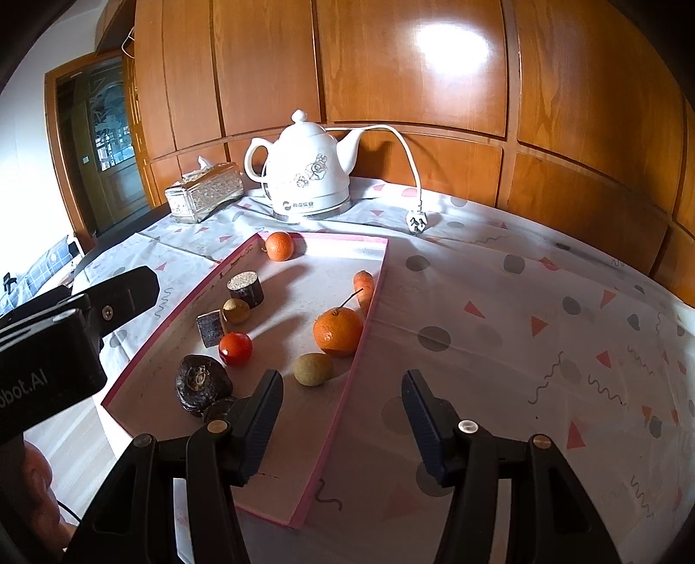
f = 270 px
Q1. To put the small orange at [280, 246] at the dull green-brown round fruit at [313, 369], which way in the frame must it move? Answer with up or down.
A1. down

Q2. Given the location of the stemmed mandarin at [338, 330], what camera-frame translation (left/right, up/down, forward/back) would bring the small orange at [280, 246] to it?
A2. right by 7.3 cm, then down by 9.1 cm, then back by 11.9 cm

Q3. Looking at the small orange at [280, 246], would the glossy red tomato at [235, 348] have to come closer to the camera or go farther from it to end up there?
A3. farther

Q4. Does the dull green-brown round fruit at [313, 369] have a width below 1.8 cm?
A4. no

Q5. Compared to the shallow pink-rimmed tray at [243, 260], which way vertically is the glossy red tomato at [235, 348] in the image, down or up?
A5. down

